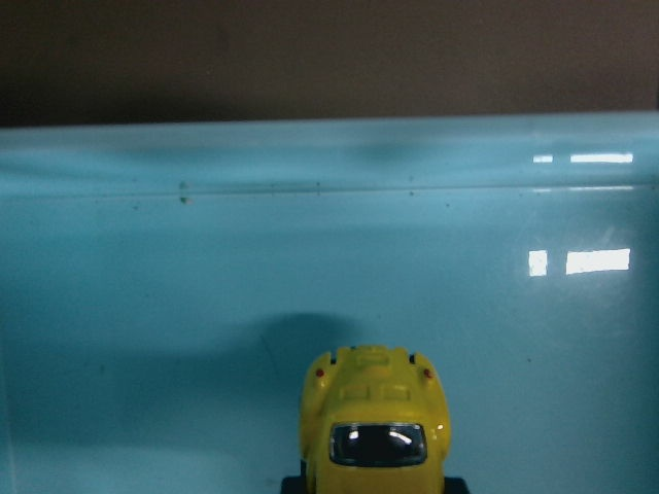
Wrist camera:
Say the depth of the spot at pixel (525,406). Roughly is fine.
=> about 0.19 meters
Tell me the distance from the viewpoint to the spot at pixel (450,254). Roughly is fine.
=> about 0.18 meters
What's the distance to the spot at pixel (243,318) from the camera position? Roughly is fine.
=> about 0.19 meters
